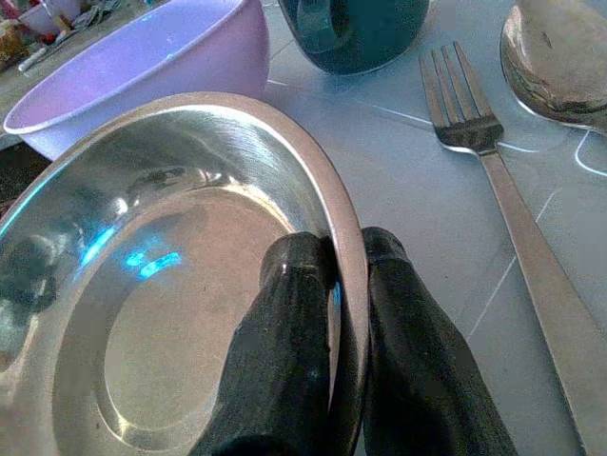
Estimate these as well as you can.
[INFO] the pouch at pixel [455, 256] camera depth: pouch not visible
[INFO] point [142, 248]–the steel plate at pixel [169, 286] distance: 1.0 in
